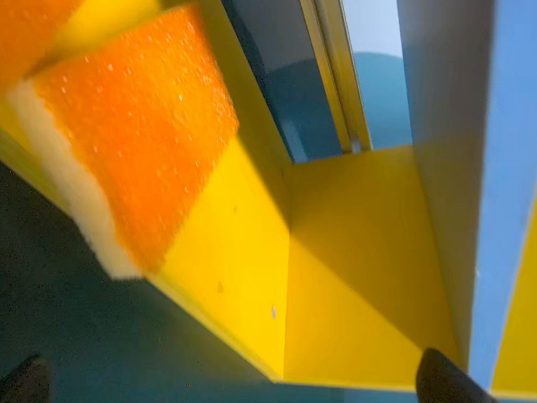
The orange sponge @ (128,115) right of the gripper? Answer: Nope
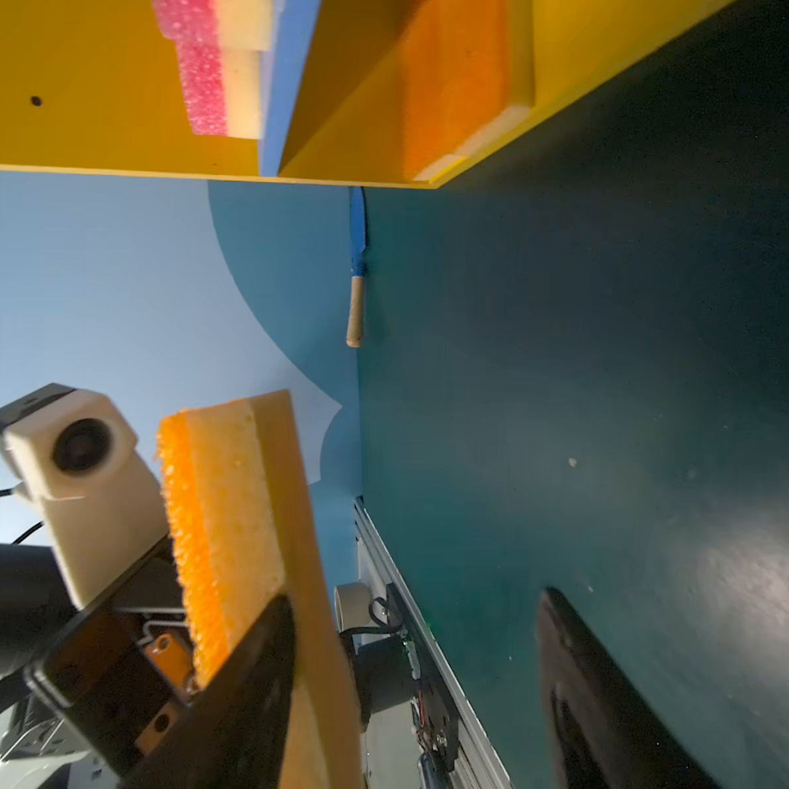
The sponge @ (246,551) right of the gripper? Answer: Nope
